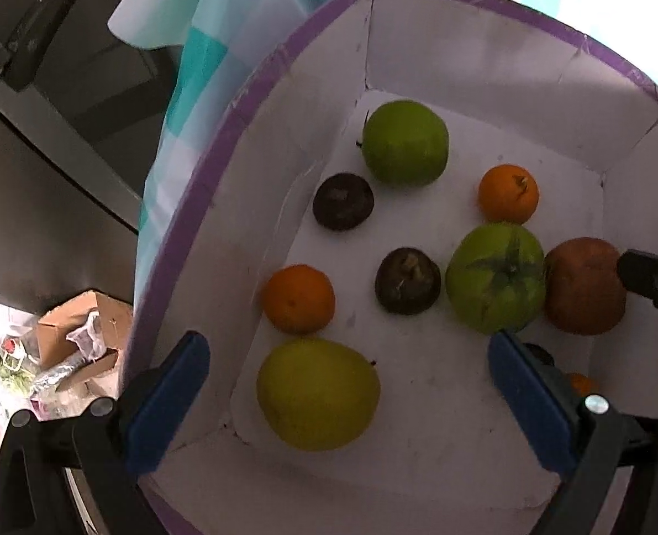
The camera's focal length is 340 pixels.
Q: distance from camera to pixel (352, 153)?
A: about 24.6 centimetres
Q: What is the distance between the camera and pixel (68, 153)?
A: about 34.2 centimetres
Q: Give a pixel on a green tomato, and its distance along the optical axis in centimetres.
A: (496, 284), 16.3 centimetres
